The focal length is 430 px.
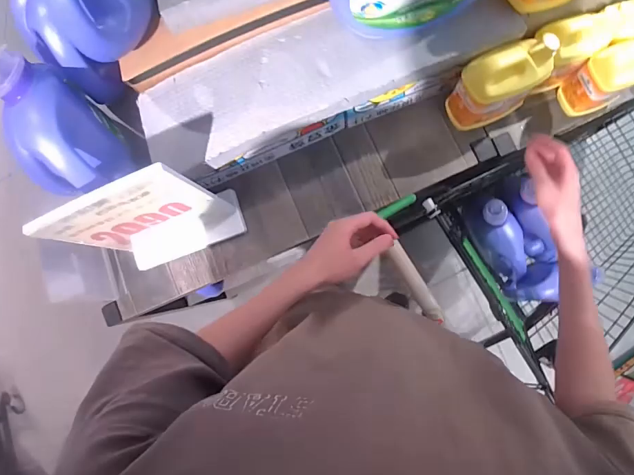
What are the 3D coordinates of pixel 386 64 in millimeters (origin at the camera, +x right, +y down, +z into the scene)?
(85, -224, 516)

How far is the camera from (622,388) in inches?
45.99

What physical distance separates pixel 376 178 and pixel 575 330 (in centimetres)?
41.4

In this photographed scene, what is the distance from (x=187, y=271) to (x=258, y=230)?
15.0cm

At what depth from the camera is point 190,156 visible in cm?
53.8

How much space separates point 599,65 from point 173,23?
637 millimetres

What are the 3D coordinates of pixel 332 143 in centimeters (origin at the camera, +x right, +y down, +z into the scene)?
(2.6, -16.4, 73.3)

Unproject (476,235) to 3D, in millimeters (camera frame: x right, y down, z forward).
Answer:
(380, -1, 967)

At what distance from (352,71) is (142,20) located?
0.295 meters

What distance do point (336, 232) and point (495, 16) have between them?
38.5 centimetres

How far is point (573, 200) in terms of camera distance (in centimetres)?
43.6

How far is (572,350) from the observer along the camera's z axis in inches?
16.58

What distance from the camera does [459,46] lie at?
0.510m

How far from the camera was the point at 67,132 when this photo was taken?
441 millimetres

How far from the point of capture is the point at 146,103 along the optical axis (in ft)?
1.795

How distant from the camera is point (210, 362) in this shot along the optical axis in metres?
0.444

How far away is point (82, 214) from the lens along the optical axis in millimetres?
453
